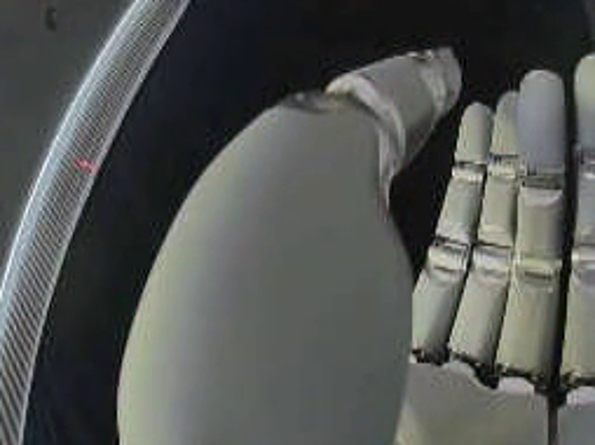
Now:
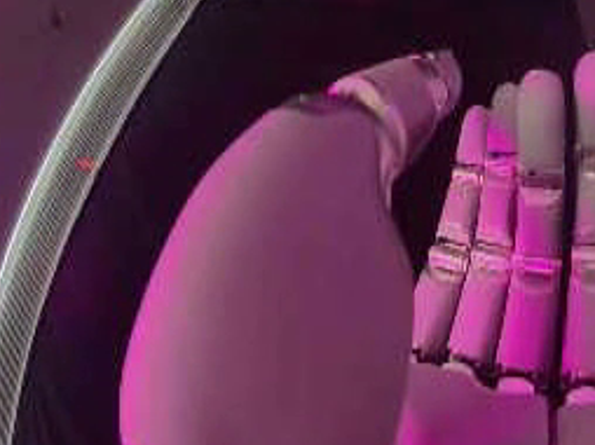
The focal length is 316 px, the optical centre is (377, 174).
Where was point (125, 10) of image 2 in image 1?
[119, 9]
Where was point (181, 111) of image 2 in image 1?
[178, 106]
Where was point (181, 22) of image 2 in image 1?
[176, 17]
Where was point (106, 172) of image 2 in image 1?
[106, 171]
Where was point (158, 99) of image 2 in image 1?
[155, 96]
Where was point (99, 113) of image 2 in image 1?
[96, 113]
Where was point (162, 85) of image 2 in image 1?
[159, 81]
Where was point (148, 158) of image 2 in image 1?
[147, 155]
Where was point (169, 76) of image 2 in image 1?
[166, 72]
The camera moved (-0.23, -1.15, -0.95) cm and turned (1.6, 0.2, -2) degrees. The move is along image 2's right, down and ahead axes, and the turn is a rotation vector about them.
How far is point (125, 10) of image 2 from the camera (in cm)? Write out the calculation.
Match in image 1: (119, 9)
Lens distortion: too large to triangulate
Depth: about 117.8 cm
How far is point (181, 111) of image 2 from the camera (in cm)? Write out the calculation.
Match in image 1: (178, 106)
Lens distortion: too large to triangulate
Depth: about 110.4 cm
